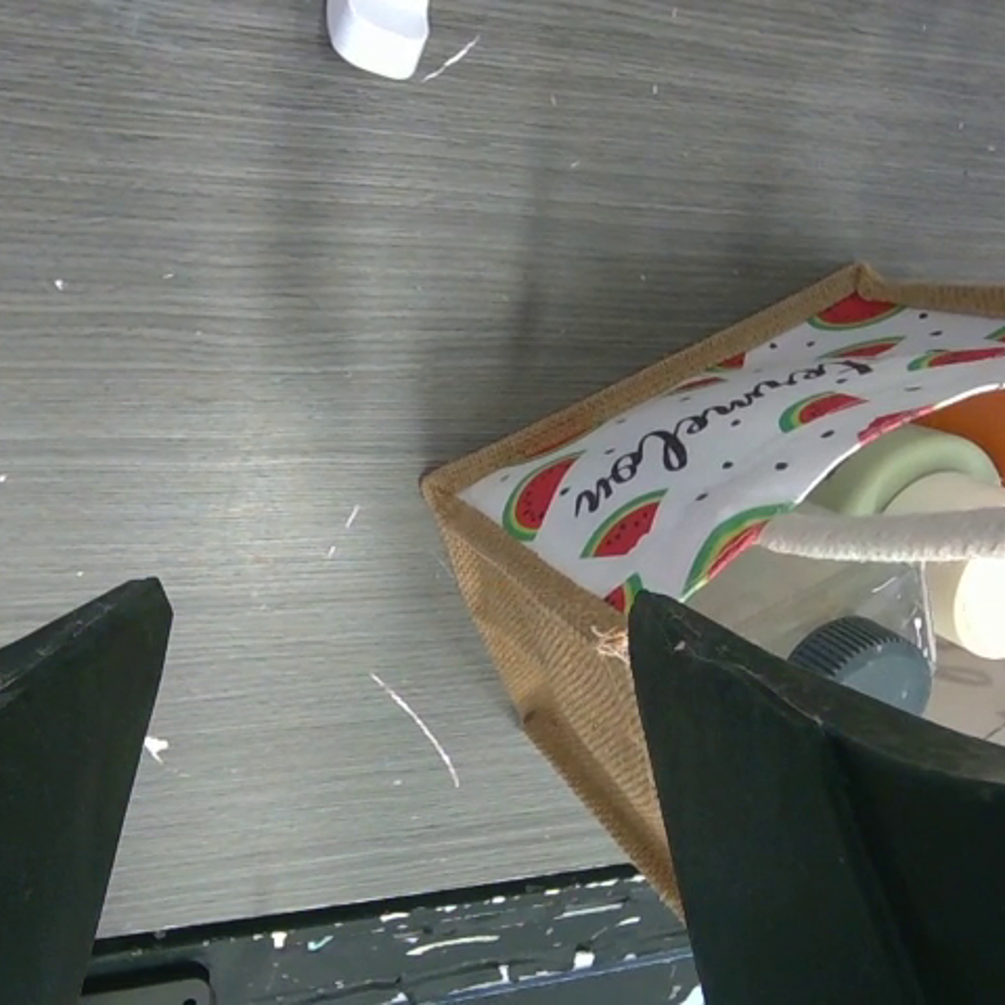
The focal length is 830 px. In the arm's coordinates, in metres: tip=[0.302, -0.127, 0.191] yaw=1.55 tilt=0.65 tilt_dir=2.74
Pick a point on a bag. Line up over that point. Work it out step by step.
Bag: at (549, 587)
Going straight down, the gripper lands at: (274, 421)
Gap right in the picture ≈ 0.067 m
Gap up in the picture ≈ -0.033 m
Picture right, in the arm's axes = (cos(yaw), sin(yaw)) = (cos(1.55), sin(1.55)) = (0.021, 1.000)
Picture up, in the arm's axes = (-sin(yaw), cos(yaw)) = (-1.000, 0.021)
Move = gap right × picture right + gap up × picture up = 0.067 × (0.021, 1.000) + (-0.033) × (-1.000, 0.021) = (0.034, 0.066) m
New position = tip + move = (0.302, -0.127) + (0.034, 0.066) = (0.336, -0.061) m
Length of the move = √(0.034² + 0.066²) = 0.074 m
Lined up to begin with (within 0.02 m)? 0.074 ≥ 0.02, so no
